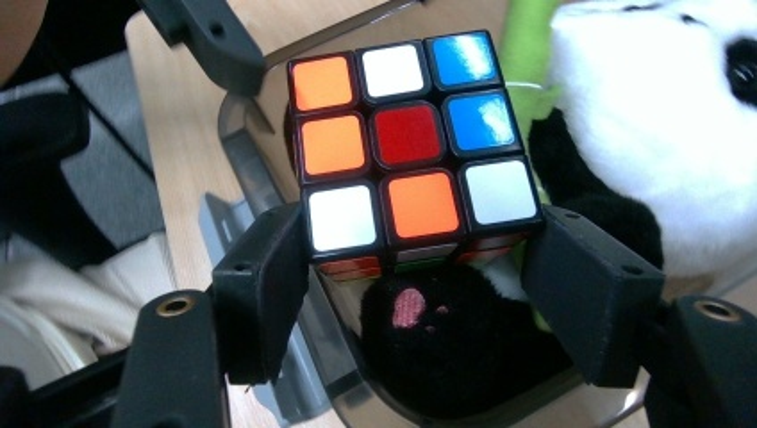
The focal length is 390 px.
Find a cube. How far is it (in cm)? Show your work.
Location: (406, 134)
Edge pixels: (297, 174), (519, 139)
Size in the image = √((519 − 297)² + (174 − 139)²) = 225 px
True size ≈ 4.8 cm
Distance = focal length × true size / size in the image = 390 × 4.8 / 225 = 8.3 cm
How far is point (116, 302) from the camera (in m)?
0.31
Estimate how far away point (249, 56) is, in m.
0.09
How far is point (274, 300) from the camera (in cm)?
7.0
